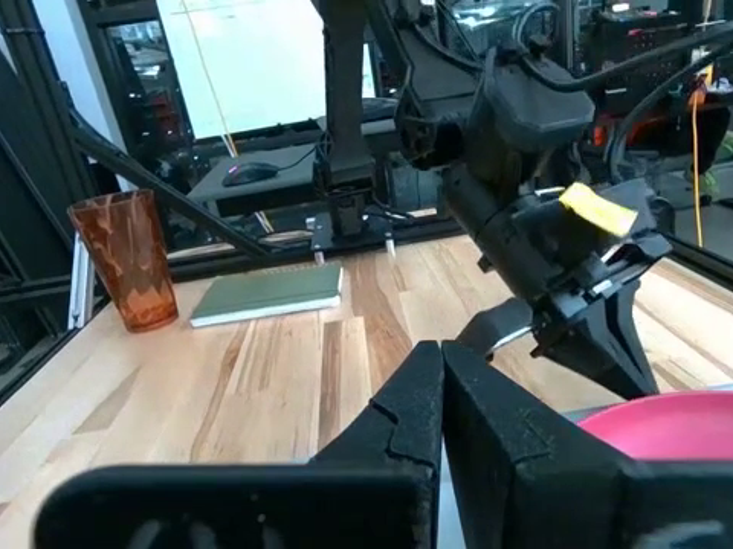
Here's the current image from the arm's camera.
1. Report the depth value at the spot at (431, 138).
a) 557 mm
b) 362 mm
b)
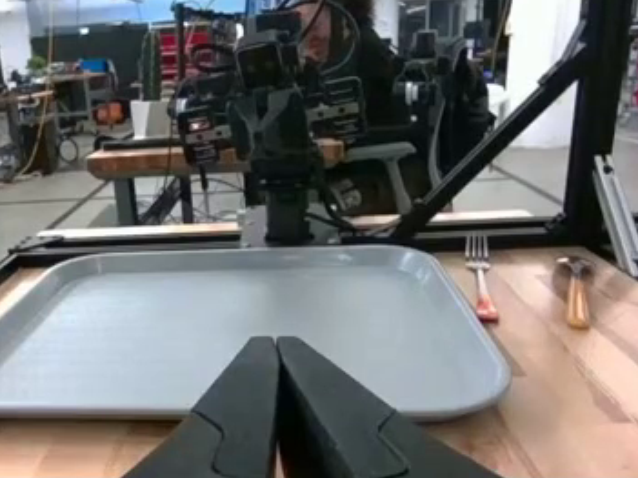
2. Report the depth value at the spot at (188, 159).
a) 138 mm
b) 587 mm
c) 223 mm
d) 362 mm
b)
